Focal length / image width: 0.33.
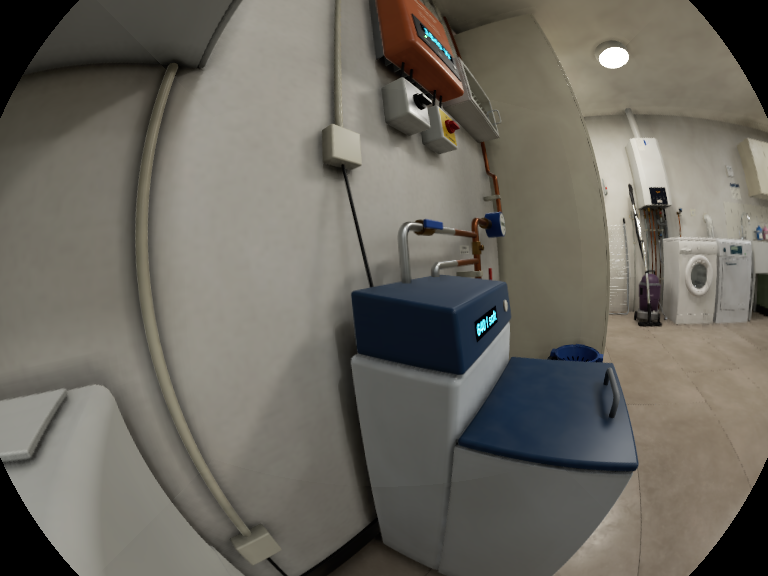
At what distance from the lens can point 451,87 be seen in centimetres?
58.6

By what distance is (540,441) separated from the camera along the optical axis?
0.225m

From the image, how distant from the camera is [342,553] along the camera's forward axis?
0.370m

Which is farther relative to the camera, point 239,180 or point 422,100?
point 422,100

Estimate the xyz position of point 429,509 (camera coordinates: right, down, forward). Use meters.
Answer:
(0.078, 0.382, 0.313)

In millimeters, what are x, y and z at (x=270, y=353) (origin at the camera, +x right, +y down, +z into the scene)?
(-158, 91, 320)

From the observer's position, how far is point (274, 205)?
0.323 m

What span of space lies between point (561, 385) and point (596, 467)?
194mm

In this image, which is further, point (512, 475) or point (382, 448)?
point (382, 448)

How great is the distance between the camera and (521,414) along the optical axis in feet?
0.951

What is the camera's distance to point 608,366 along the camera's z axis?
0.338 m

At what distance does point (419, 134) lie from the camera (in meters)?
0.633

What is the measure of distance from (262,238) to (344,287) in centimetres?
16.6

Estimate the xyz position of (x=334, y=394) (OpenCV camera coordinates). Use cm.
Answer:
(-8.6, 18.5, 40.7)

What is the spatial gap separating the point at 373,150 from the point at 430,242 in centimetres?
28.6

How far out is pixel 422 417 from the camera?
0.300m

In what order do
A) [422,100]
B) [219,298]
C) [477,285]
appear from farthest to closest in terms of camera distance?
[422,100], [477,285], [219,298]

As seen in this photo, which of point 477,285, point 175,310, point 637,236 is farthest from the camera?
point 637,236

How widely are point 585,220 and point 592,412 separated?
3.485 ft

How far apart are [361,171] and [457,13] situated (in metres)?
1.825

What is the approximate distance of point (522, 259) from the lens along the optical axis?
1147mm

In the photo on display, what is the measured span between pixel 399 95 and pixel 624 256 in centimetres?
320.7

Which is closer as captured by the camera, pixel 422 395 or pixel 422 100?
pixel 422 395
